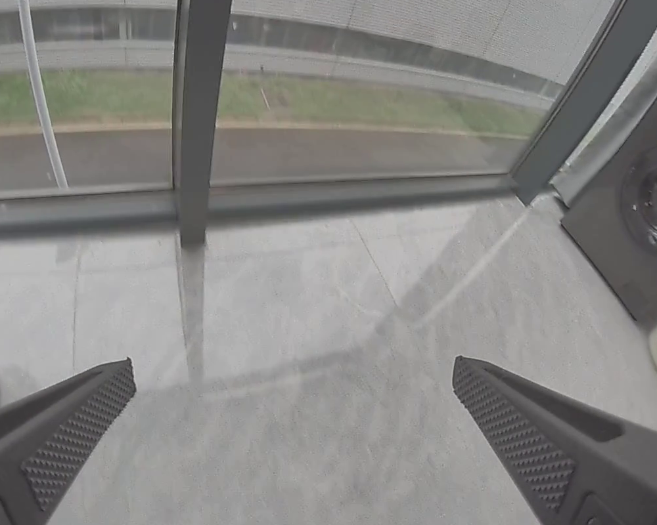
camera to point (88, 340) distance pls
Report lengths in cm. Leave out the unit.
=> 62.8
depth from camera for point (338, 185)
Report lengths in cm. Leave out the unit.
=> 110.8
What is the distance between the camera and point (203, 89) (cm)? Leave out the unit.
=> 51.5
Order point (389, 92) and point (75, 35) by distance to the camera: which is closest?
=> point (75, 35)
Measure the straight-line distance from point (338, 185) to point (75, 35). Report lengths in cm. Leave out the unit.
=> 85.6
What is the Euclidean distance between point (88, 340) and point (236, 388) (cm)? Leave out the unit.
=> 33.2
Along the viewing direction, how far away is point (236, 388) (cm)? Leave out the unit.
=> 70.1
